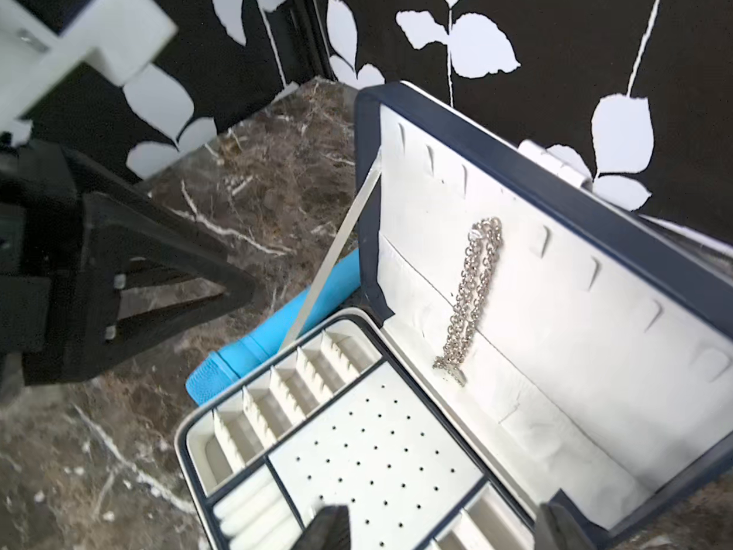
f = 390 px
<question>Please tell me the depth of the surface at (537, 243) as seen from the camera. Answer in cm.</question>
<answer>~16 cm</answer>
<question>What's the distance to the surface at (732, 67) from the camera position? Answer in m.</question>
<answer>~0.29 m</answer>
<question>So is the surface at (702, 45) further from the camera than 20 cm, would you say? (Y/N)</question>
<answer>Y</answer>
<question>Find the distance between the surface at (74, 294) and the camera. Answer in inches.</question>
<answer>~6 in</answer>
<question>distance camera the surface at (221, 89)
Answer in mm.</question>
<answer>~674 mm</answer>
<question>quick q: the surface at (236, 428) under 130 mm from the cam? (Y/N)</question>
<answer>N</answer>
